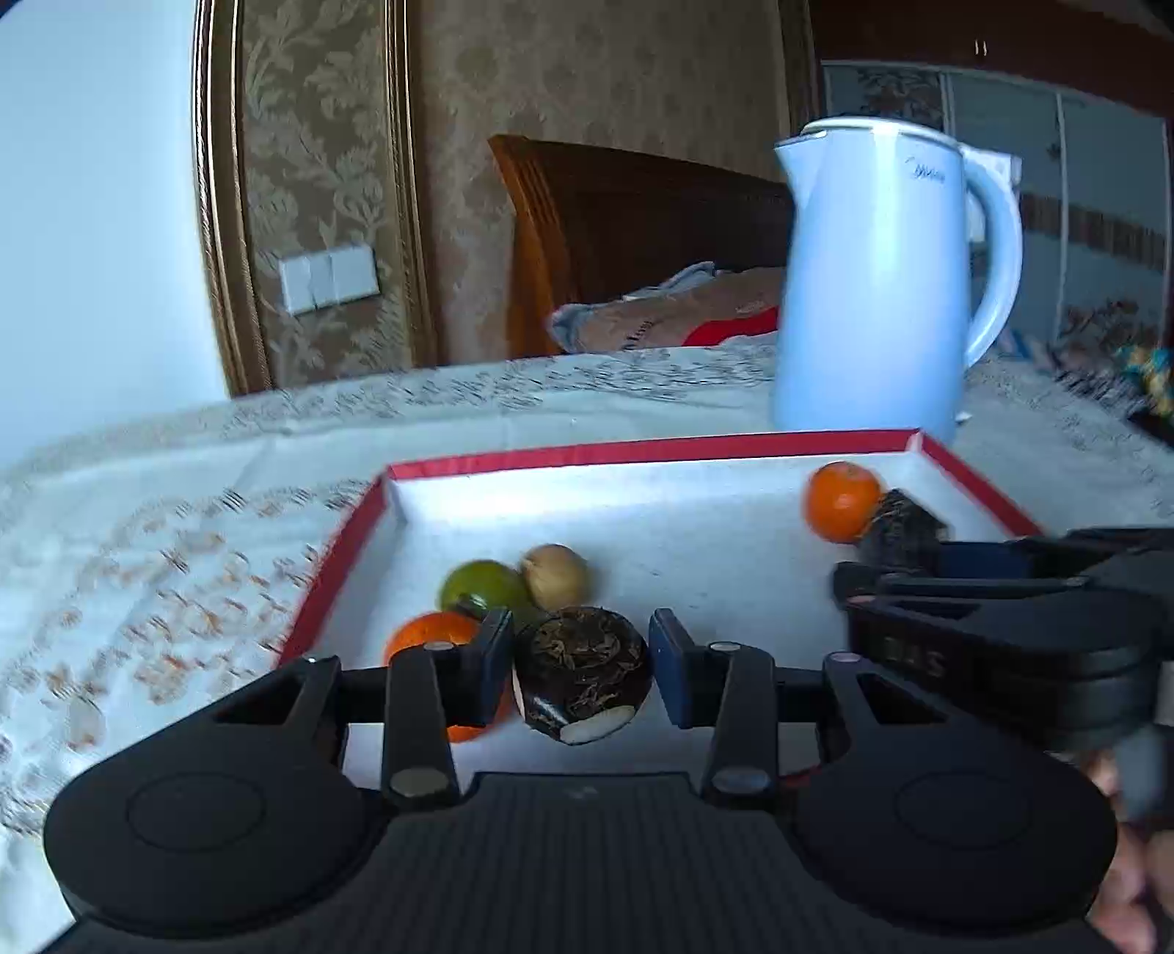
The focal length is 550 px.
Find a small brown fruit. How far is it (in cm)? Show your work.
Pixel: (556, 577)
Opposite edges: (525, 583), (591, 569)
Apparent span = √((591 - 525)² + (583 - 569)²) = 67 px
Real span ≈ 2.8 cm
Depth = focal length × real span / apparent span = 550 × 2.8 / 67 = 23.0 cm
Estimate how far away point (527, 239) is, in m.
1.085
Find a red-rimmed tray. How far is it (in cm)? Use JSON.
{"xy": [646, 448], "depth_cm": 29.3}
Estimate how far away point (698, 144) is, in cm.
165.2
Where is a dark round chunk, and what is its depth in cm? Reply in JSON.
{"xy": [584, 672], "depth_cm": 12.9}
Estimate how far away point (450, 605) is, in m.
0.198
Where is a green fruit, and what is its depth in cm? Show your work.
Pixel: (485, 588)
Opposite edges: (438, 596), (522, 580)
Apparent span = √((522 - 438)² + (596 - 580)²) = 86 px
Real span ≈ 3.3 cm
Depth = focal length × real span / apparent span = 550 × 3.3 / 86 = 21.1 cm
